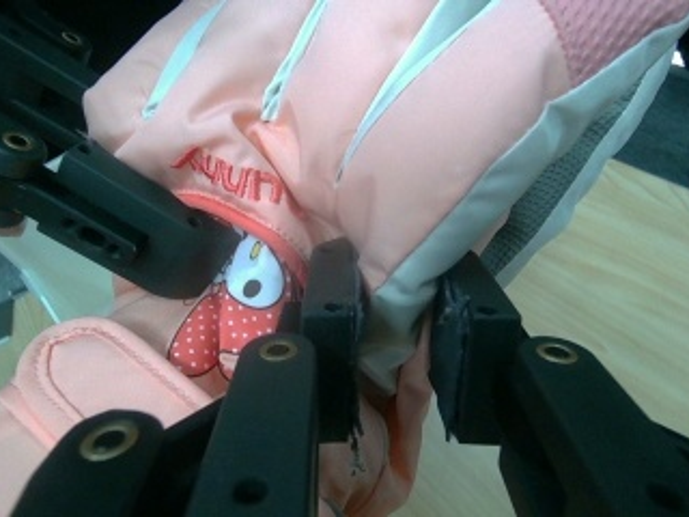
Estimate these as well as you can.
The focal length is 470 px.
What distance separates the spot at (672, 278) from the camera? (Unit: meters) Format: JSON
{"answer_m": 0.363}

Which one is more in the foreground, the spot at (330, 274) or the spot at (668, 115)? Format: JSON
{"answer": "spot at (330, 274)"}

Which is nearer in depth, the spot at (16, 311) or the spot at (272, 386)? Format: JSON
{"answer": "spot at (272, 386)"}

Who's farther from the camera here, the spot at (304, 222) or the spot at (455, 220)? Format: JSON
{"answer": "spot at (304, 222)"}

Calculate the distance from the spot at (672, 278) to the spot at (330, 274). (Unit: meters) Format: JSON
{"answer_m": 0.380}

